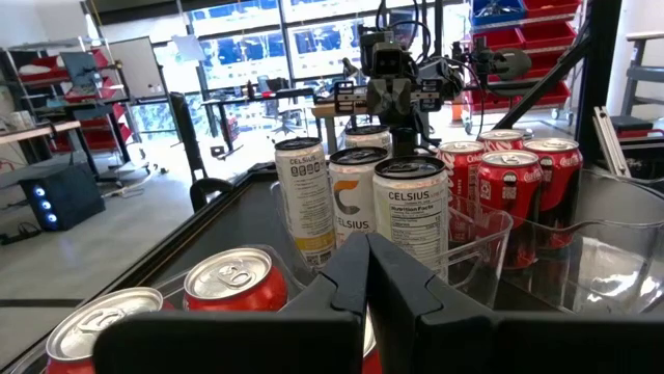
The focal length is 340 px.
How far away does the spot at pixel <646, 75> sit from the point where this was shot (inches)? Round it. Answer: 87
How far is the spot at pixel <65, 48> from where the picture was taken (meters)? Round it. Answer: 3.51
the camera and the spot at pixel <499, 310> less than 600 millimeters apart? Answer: Yes
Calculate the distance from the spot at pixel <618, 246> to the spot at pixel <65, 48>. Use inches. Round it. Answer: 186
